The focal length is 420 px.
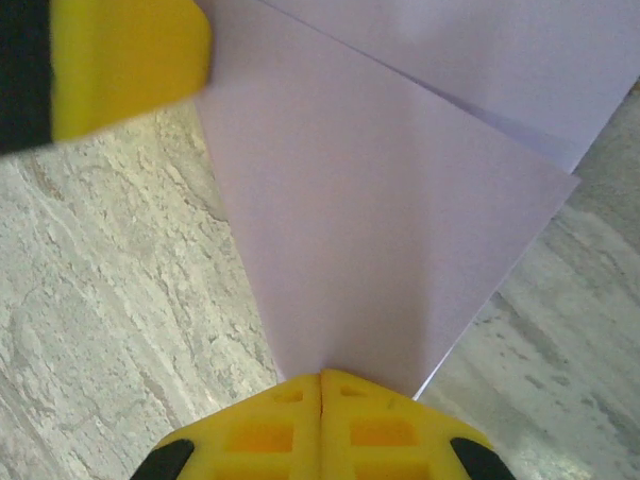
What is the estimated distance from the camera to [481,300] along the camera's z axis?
0.244ft

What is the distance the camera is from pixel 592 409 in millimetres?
70

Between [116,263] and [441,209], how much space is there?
94mm

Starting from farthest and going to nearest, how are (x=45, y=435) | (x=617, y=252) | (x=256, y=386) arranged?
(x=45, y=435) → (x=256, y=386) → (x=617, y=252)

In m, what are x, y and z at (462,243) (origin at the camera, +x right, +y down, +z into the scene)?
(0.025, 0.001, 0.073)

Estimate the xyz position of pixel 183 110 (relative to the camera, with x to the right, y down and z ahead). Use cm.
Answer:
(-3.2, -3.0, 9.7)

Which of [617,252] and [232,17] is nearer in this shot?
[617,252]

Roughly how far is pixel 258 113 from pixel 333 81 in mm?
18

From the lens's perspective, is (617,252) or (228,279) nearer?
(617,252)

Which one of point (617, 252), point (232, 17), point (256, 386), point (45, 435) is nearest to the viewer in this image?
point (617, 252)

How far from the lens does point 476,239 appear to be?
72 millimetres

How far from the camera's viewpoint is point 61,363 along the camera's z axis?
0.145 m

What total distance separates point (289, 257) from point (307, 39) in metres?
0.044

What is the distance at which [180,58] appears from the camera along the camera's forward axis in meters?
0.079

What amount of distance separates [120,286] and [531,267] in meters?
0.107

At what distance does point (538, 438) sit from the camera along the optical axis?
0.248 ft

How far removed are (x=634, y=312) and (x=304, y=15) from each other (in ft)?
0.251

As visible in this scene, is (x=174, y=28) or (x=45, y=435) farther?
(x=45, y=435)

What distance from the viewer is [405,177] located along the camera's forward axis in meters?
0.075

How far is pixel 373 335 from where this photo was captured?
3.36 inches

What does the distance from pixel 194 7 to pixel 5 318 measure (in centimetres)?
14.4

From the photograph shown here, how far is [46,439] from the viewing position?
0.162 metres

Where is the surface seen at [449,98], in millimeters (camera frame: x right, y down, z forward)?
(22, -24, 69)
